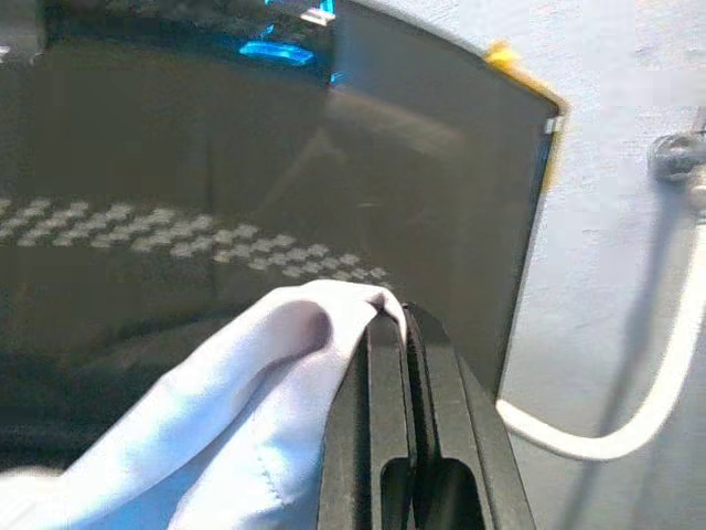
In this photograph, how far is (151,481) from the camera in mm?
105

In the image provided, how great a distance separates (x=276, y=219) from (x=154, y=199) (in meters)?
0.075

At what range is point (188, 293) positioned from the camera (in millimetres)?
283

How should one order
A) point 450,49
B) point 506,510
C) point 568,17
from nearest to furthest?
1. point 506,510
2. point 450,49
3. point 568,17

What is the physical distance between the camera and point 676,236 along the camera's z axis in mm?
491

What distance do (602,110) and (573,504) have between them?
0.470 metres

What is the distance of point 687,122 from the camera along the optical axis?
1.533 ft

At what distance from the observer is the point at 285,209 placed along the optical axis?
0.273 meters

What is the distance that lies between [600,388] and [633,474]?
13.3 centimetres

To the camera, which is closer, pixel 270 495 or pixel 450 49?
pixel 270 495

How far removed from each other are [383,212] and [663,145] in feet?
1.237

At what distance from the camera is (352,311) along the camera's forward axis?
9.0cm

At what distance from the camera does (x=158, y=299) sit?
28.4 centimetres

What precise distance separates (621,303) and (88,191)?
0.527 metres

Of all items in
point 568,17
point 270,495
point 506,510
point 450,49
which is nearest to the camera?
point 506,510

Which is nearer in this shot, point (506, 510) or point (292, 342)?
point (506, 510)

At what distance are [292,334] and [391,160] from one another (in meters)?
0.191

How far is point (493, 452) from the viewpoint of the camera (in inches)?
2.67

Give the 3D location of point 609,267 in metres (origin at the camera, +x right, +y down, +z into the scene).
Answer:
(0.285, 0.008, 0.492)

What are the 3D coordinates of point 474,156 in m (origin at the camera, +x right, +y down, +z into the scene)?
(0.075, -0.064, 0.272)

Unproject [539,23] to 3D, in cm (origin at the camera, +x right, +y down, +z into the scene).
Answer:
(18.6, -23.4, 43.9)

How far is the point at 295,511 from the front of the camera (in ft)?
0.280

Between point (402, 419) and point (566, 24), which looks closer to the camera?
point (402, 419)
